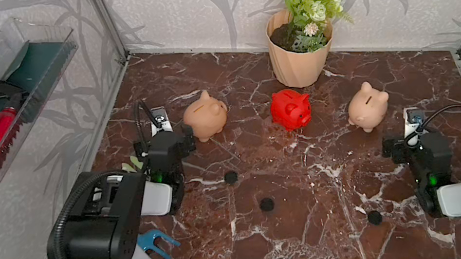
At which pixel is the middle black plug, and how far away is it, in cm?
(267, 204), 89.9 cm
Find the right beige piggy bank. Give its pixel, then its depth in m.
(367, 106), 0.974 m
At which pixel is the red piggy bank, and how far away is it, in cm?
(289, 109), 95.6 cm
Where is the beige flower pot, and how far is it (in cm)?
(299, 53), 98.2 cm
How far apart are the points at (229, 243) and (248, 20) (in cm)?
67.3
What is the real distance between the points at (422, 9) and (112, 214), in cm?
104.9
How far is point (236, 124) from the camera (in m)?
1.047
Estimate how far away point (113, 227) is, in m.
0.464
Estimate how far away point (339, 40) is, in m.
1.244
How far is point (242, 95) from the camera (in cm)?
111.7
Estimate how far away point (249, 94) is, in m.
1.118
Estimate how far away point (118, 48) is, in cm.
122.4
